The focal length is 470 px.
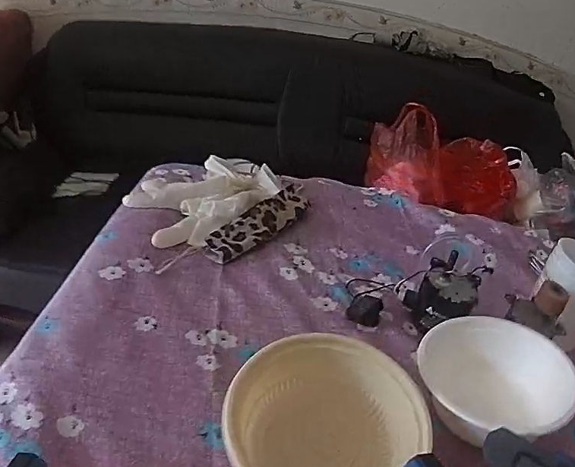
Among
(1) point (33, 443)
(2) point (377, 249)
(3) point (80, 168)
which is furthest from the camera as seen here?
(3) point (80, 168)

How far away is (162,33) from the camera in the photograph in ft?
4.609

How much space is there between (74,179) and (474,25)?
1.496 m

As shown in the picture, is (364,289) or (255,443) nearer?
(255,443)

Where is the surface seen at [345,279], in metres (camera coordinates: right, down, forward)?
(0.064, 0.049, 0.516)

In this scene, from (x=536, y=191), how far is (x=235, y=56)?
0.985 metres

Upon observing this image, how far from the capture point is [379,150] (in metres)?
1.226

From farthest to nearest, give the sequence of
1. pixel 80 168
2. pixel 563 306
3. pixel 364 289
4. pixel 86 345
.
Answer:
pixel 80 168 → pixel 364 289 → pixel 563 306 → pixel 86 345

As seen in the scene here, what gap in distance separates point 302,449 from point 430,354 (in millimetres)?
140

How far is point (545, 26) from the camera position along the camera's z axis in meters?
1.484

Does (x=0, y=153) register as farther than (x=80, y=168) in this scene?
No

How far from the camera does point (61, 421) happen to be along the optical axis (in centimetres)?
29.2

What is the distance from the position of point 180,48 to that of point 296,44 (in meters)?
0.365

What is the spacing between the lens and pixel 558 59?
1.547m

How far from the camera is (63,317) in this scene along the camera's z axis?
0.385 m

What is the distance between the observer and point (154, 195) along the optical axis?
570mm

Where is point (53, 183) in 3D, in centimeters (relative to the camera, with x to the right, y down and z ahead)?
(-70.3, -17.8, 130.0)

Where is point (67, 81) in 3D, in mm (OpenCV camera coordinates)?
(-694, -531, 1363)

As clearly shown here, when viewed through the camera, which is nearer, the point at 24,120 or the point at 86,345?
the point at 86,345

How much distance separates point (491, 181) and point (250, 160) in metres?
0.706

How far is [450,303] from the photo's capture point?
432 millimetres

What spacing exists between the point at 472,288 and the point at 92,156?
4.270 ft

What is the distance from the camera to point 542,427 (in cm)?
28.7
